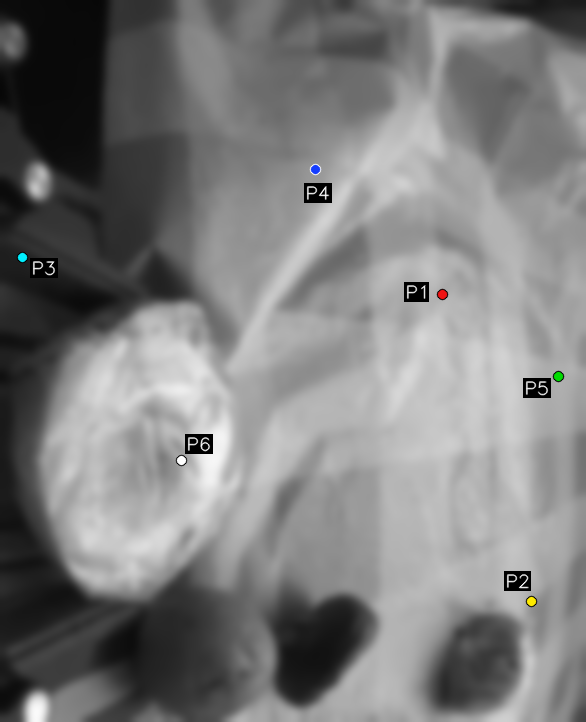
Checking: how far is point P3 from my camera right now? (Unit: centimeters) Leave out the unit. 7.8
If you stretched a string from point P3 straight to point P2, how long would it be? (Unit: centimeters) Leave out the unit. 36.6
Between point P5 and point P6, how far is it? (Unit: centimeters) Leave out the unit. 34.5
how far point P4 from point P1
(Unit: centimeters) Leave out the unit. 12.3
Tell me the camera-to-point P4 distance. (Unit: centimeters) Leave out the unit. 14.8
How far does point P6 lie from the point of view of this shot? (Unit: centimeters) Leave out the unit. 10.7
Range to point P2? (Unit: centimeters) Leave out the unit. 30.9
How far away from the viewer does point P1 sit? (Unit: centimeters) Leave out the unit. 24.8
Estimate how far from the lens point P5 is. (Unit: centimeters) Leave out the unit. 36.3
